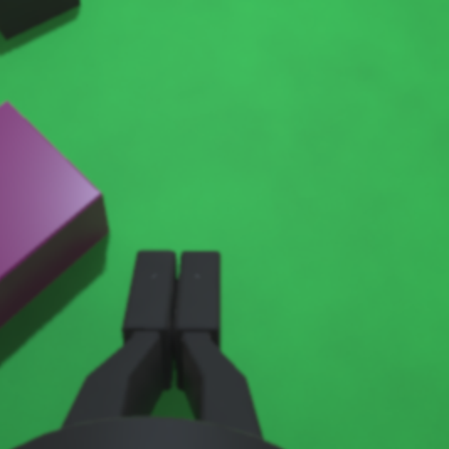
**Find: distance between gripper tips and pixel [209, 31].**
10.8 cm

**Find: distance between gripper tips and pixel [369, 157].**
8.8 cm

